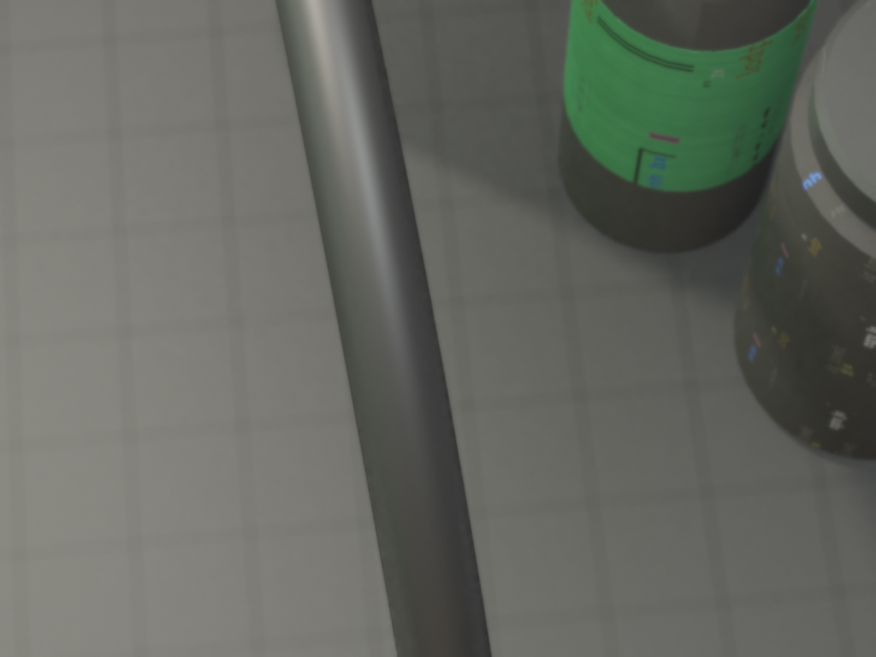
Query: Please tell me the depth of point 649,147 as seen from the camera. (Unit: centimeters) Spell it out.
Result: Sixty-three centimetres
Query: Which lies at the greater depth: point 434,611 or point 611,270?
Result: Point 611,270
Query: What is the distance between the camera and point 742,72, in centimeters? Spell it out.
Result: Sixty centimetres
Query: In this picture, how far from the camera is point 340,245, in centimeters? Spell it out.
Result: Thirty-seven centimetres
